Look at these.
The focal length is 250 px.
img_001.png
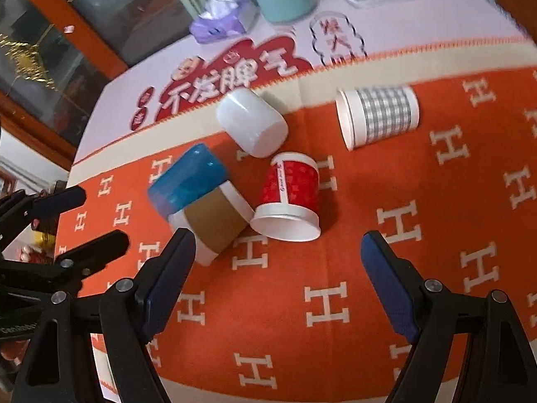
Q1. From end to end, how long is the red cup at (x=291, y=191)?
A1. Roughly 10.0 cm

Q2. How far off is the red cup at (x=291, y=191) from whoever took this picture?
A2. Roughly 24.3 cm

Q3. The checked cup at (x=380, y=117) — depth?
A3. Roughly 25.3 cm

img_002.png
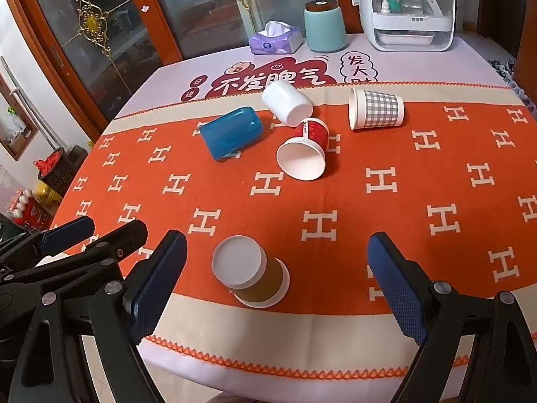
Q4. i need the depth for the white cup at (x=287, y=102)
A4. Roughly 44.4 cm

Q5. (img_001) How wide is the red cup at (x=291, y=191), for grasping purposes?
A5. Roughly 5.8 cm

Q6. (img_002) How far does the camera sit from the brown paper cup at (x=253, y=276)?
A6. Roughly 22.7 cm

